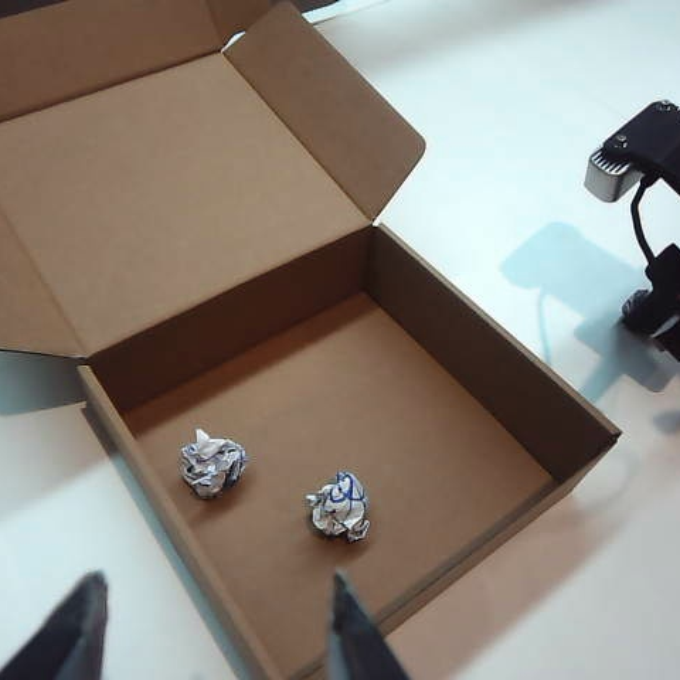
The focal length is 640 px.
1. how much do we shift the wrist sideways to center the fingers on the paper box at (480,369)
(in millimetres) Roughly is fine.
Roughly 125mm right for the paper box at (480,369).
2. How far does the hand have to reach forward to get level with the paper box at (480,369) (millimetres)? Roughly is fine.
260mm ahead.
